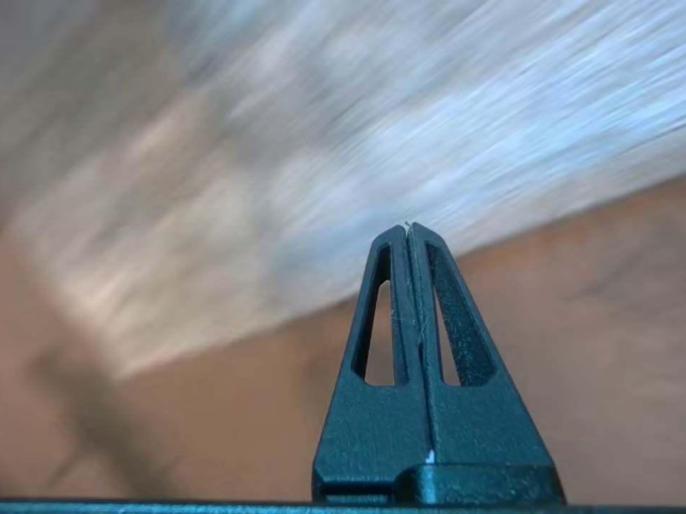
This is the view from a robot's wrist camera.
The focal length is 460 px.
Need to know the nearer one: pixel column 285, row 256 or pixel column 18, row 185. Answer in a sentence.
Of pixel column 285, row 256 and pixel column 18, row 185, the shallower in depth is pixel column 285, row 256.

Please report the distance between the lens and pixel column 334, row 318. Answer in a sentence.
The scene depth at pixel column 334, row 318 is 39.7 cm.

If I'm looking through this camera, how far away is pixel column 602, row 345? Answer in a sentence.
The camera is separated from pixel column 602, row 345 by 31.5 cm.

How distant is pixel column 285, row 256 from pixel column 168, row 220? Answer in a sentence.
Pixel column 285, row 256 lies at a distance from pixel column 168, row 220 of about 11.6 cm.

